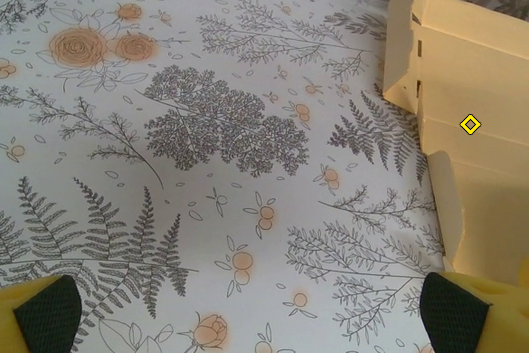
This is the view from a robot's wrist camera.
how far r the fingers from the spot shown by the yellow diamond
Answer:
My estimate: 0.320 m.
